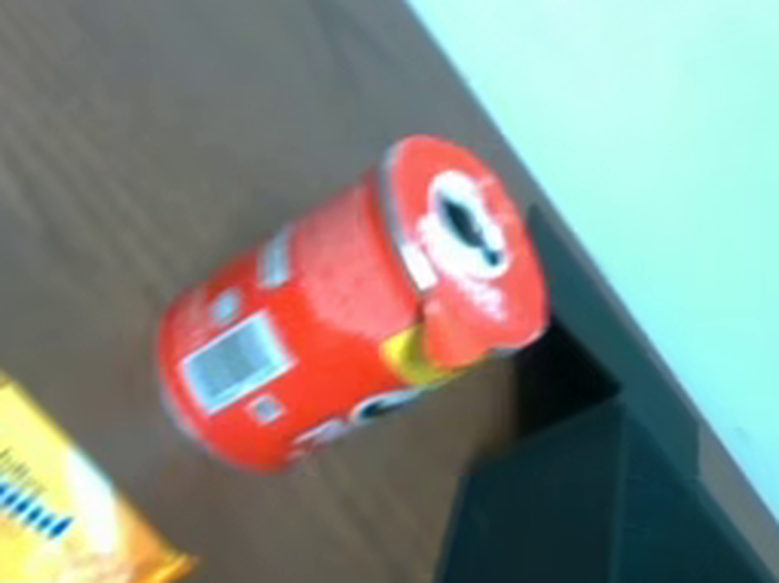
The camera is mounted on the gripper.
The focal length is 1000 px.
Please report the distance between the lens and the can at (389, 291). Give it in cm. 26.2
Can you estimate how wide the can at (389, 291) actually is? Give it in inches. 2.4
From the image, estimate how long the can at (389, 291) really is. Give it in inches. 4.7
